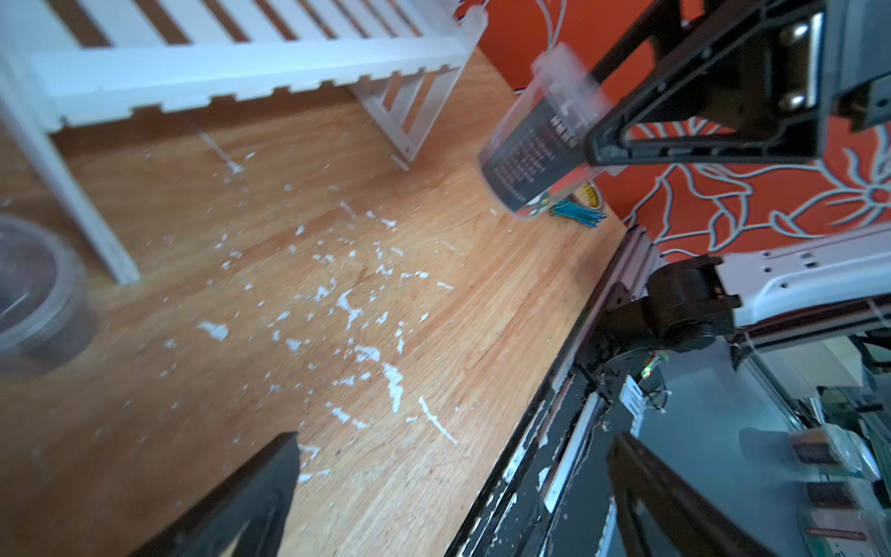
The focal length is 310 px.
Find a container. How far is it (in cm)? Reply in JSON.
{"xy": [533, 165], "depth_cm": 17.1}
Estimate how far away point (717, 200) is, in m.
0.569
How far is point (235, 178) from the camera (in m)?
0.277
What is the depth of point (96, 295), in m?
0.200
